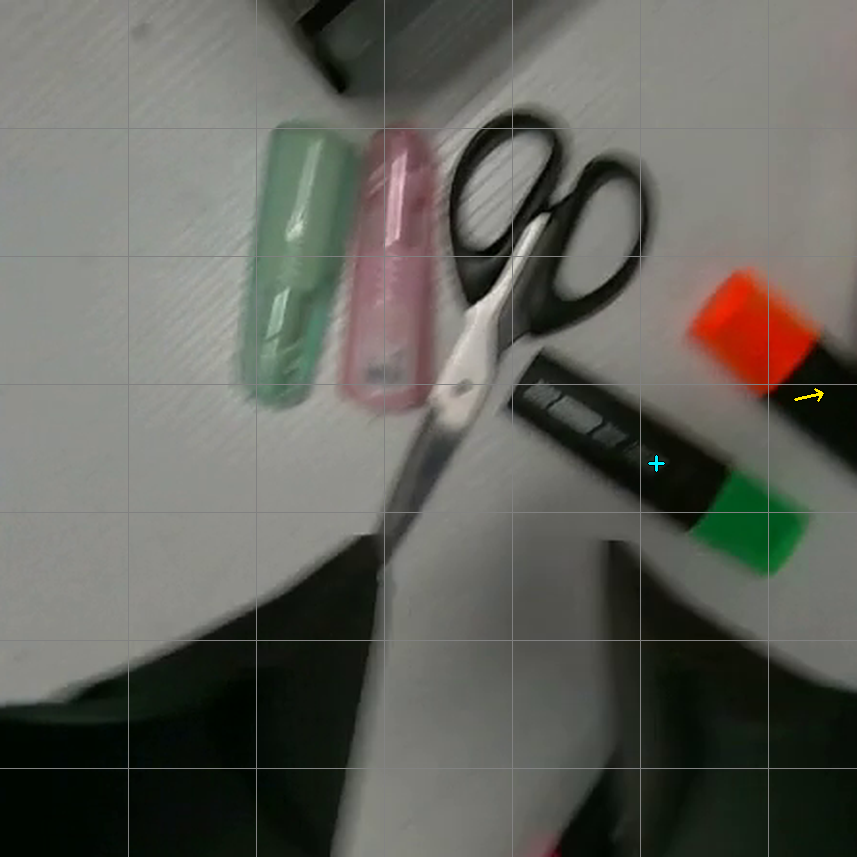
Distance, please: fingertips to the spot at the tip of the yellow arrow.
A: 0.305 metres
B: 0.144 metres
B
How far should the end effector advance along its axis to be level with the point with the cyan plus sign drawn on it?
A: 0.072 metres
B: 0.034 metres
A
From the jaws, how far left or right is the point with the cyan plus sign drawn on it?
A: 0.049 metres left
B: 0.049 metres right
B
